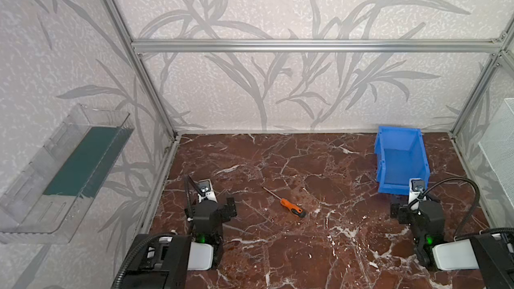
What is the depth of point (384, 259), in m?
0.90
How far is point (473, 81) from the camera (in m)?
1.10
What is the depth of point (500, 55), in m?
0.97
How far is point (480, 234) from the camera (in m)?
0.52
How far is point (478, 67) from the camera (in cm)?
105.5
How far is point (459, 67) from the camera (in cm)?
105.6
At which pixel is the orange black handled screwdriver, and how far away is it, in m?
(293, 208), 0.981 m
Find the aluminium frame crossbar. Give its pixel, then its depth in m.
(491, 46), 0.960 m
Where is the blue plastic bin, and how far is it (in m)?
(400, 157), 1.148 m
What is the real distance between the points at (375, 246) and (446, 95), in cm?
65.3
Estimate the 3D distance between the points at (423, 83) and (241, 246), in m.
0.87
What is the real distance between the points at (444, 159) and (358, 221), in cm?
45.0
